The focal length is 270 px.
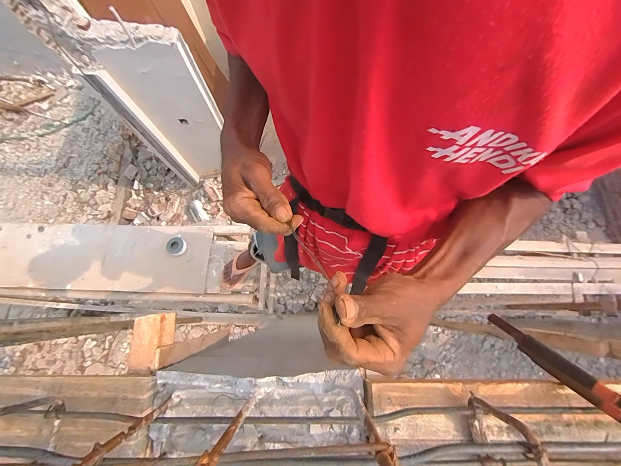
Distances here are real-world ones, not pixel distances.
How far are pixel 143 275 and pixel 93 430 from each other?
41.90 inches

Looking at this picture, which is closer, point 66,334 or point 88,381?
point 88,381

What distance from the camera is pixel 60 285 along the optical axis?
1227 millimetres

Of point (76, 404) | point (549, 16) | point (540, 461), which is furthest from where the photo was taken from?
point (76, 404)

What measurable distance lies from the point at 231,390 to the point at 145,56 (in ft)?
6.248

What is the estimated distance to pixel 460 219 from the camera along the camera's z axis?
31.4 cm

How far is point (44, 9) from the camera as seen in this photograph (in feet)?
4.165

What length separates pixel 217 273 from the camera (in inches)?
49.62

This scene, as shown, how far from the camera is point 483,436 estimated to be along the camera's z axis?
29.0 cm

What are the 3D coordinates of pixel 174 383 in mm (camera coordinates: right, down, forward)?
(-178, 196, 347)

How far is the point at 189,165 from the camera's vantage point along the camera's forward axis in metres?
2.409

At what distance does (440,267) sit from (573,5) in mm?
208

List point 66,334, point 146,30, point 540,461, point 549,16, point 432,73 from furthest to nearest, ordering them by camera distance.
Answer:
1. point 146,30
2. point 66,334
3. point 540,461
4. point 432,73
5. point 549,16

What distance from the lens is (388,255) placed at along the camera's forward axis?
1.330 feet

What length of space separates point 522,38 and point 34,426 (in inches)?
22.94

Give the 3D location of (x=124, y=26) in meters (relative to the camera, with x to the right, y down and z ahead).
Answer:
(-0.965, -1.073, 1.376)

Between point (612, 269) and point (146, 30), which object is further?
point (146, 30)

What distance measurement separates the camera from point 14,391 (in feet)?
1.083

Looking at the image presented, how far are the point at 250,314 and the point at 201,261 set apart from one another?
1.502 metres

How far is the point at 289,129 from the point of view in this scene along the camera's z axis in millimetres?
313

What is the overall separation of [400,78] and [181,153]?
7.941 feet

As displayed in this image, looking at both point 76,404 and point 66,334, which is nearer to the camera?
point 76,404

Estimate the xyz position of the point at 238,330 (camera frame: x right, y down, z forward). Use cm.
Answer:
(-70.5, 95.2, 258.8)
